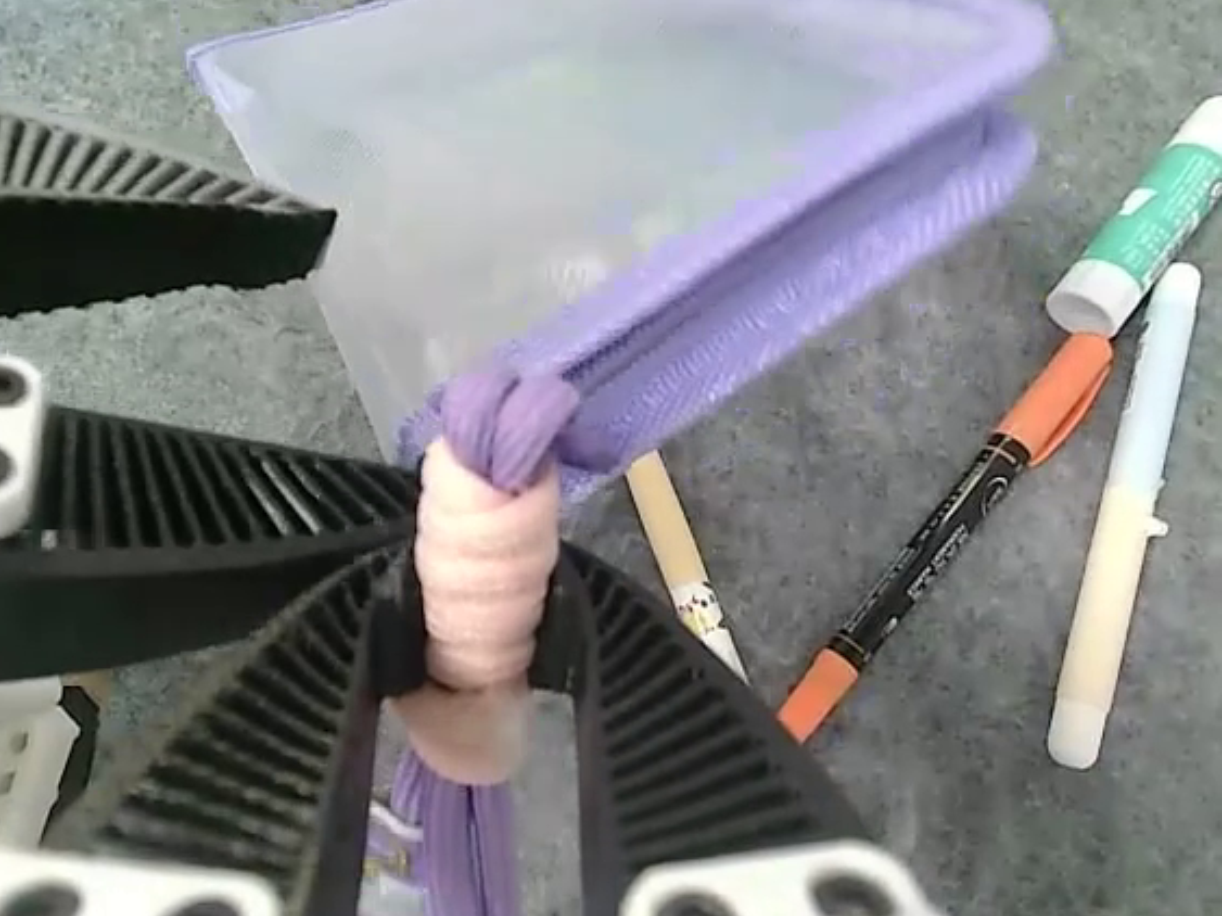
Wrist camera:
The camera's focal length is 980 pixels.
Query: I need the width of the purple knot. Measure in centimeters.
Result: 1.4
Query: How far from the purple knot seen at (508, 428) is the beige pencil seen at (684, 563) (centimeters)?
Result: 16.0
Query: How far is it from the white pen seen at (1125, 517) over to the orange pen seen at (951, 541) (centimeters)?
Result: 4.5
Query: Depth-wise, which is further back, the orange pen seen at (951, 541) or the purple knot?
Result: orange pen
